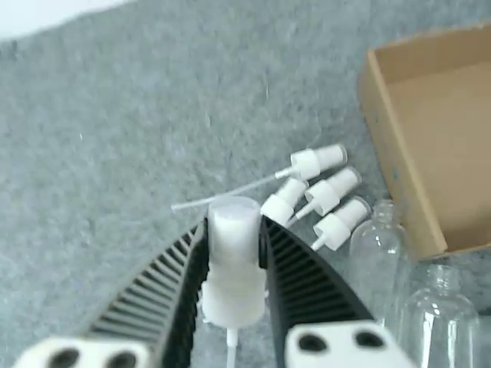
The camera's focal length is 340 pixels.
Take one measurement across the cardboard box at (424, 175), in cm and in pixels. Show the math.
True size ≈ 18.4 cm
Opposite edges: (424, 35), (424, 257)
Size in pixels = 257 - 35 = 222 px
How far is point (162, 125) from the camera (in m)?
0.35
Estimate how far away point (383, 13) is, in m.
0.37
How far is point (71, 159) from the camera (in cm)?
36.0
